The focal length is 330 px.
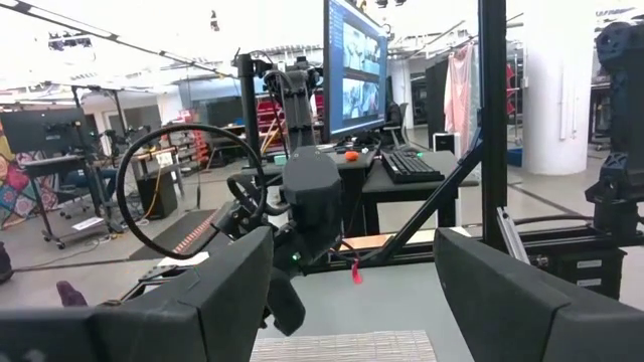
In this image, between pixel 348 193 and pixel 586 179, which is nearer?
pixel 348 193

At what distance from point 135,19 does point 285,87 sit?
4372 mm

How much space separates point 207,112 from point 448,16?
352.9 cm

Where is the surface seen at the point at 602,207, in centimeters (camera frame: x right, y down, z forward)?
(54.1, 4.6, 63.0)

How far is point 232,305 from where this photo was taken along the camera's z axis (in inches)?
2.86

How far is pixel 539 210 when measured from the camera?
2803 millimetres

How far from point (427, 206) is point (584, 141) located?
13.133 feet

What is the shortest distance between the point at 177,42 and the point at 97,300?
3367 millimetres

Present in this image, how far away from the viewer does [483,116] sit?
0.574m

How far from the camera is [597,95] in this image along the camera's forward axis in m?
4.034

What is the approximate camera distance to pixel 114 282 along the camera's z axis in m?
2.478

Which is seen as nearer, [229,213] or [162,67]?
[229,213]

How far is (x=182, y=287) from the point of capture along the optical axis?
2.56 inches

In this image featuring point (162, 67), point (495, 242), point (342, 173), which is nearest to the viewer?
point (495, 242)

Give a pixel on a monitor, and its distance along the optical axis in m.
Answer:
[354,65], 1.077 m

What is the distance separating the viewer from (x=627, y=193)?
581 millimetres

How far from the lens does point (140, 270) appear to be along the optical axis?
2.596 metres

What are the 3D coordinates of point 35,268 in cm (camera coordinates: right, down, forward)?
(-259.5, 76.3, 289.4)
